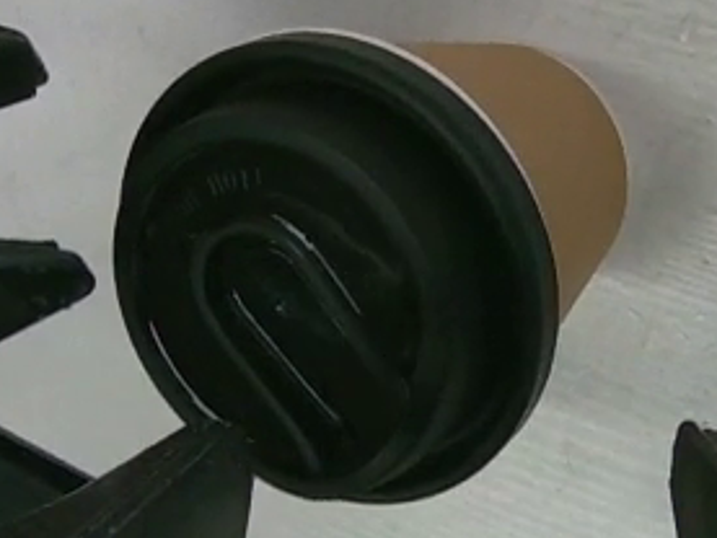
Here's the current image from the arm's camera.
<question>What's the camera's distance to point (x=415, y=208) (metres)?</question>
<answer>0.158</answer>
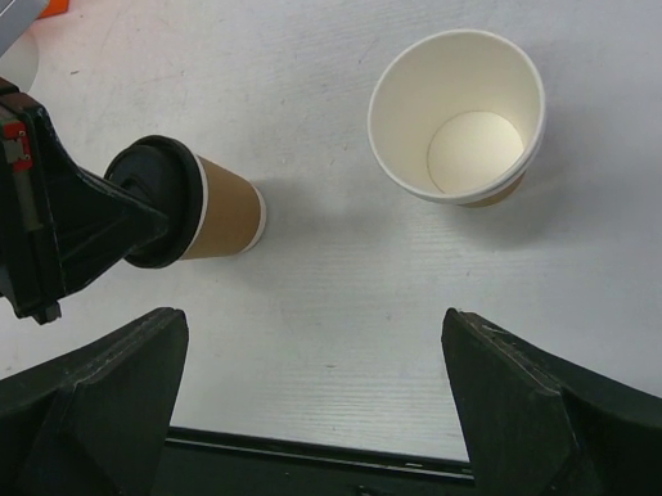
<question>What's the camera's distance to point (x=352, y=212) (metres)?</question>
<answer>0.381</answer>
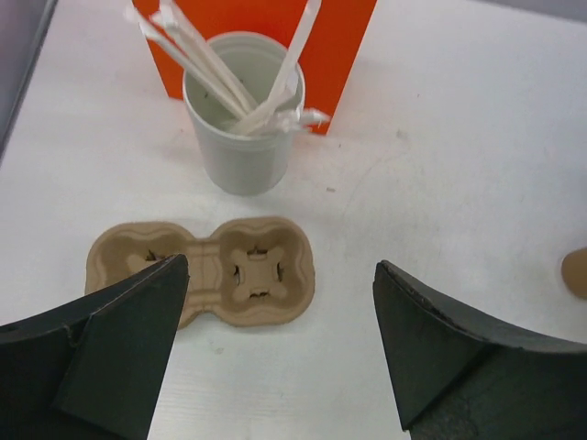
<question>What's the camera's distance to point (x=427, y=174) (metres)?</question>
<answer>0.479</answer>
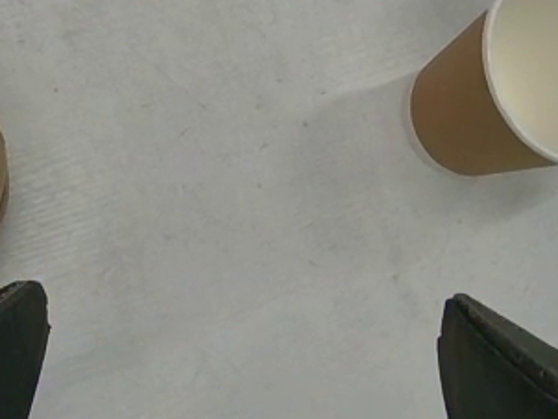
<question>What's the camera's distance to point (x=141, y=17) (metres)?</question>
<answer>0.341</answer>
